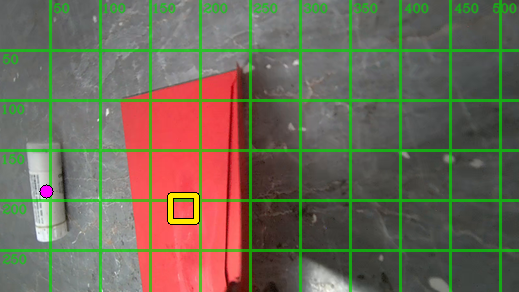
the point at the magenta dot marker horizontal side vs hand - Left.
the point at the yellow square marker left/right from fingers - 2 in to the left.
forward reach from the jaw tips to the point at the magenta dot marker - 5 in.
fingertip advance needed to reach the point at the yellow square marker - 2 in.
